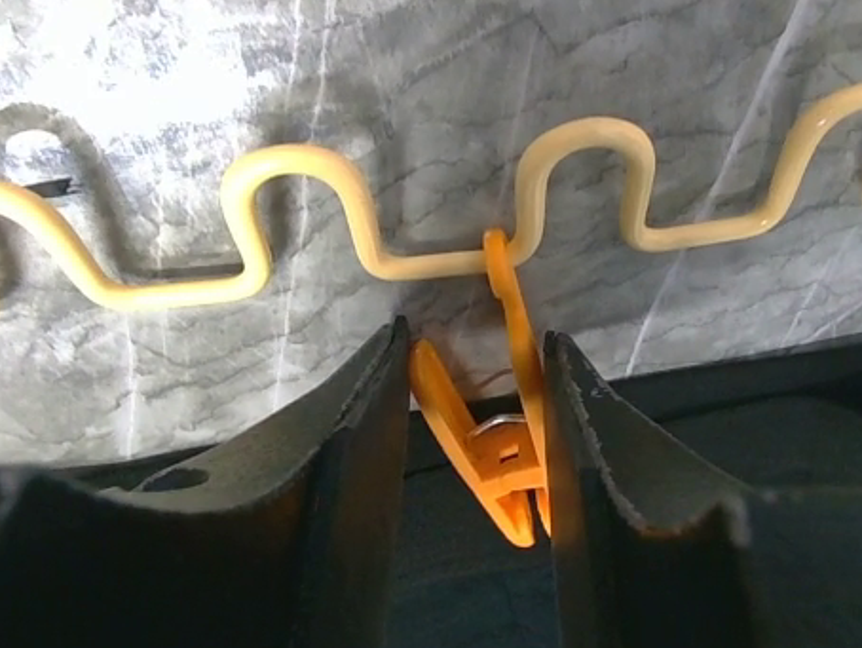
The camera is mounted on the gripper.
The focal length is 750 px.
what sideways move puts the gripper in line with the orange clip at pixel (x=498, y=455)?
right: 4 mm

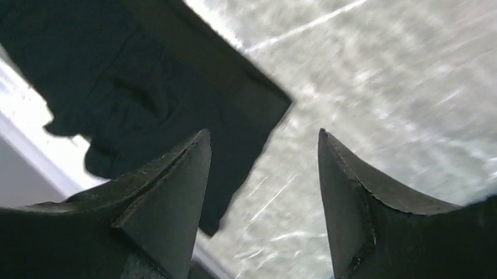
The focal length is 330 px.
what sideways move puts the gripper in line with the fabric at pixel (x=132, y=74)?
left: 159 mm

